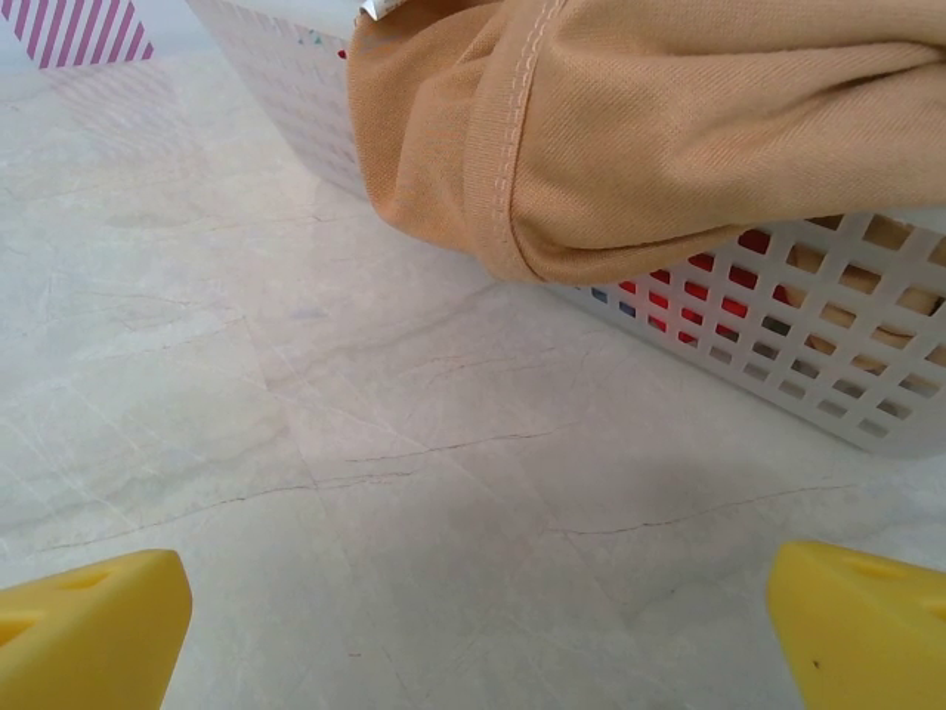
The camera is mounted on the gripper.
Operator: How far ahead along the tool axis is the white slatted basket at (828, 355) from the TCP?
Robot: About 0.066 metres
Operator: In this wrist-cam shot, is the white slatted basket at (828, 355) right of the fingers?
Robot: Yes
